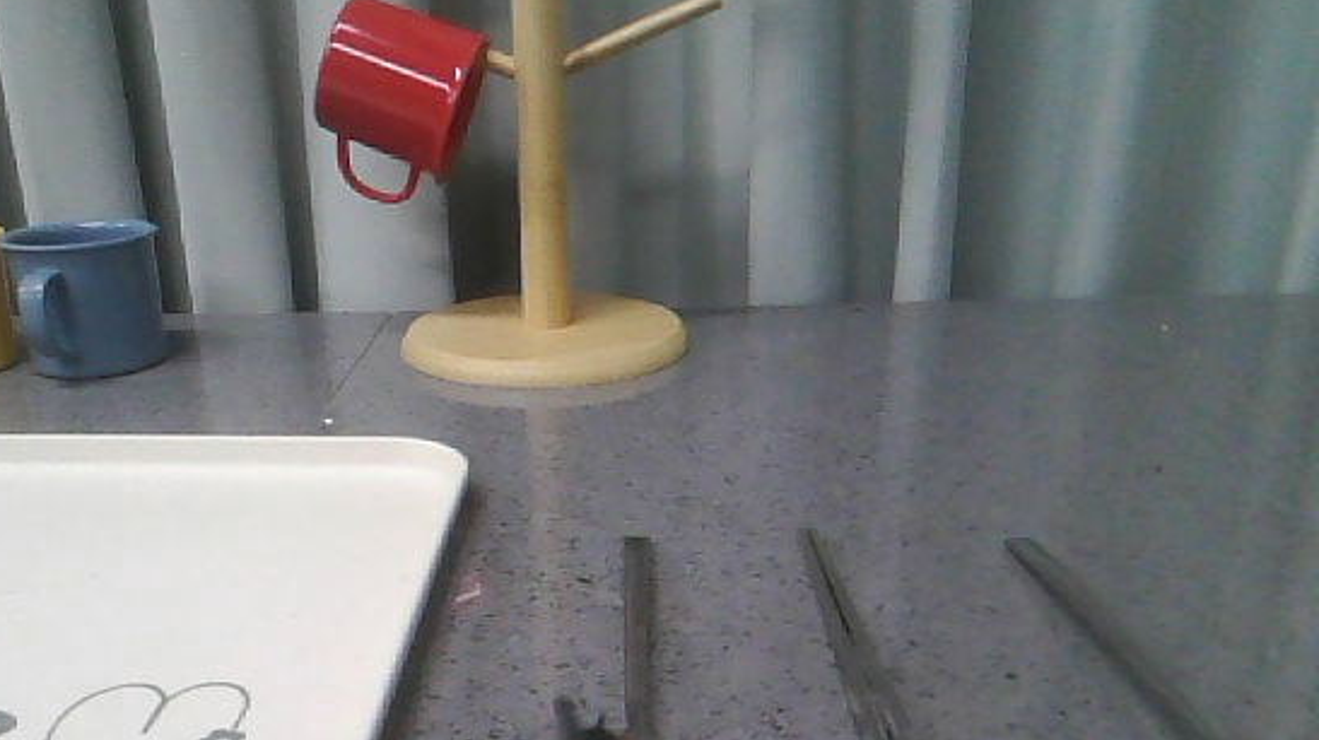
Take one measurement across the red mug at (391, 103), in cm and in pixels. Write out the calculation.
True size ≈ 7.2 cm
Edge pixels: (319, 80), (466, 128)
Apparent size = √((466 − 319)² + (128 − 80)²) = 155 px
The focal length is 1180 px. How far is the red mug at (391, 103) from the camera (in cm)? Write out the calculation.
Distance from the camera = focal length × true size / apparent size = 1180 × 7.2 / 155 = 54.8 cm
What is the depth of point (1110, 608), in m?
0.345
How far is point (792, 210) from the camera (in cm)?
67.1
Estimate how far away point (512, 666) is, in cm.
32.5
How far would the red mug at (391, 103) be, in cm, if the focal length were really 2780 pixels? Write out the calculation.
Distance from the camera = focal length × true size / apparent size = 2780 × 7.2 / 155 = 129.1 cm
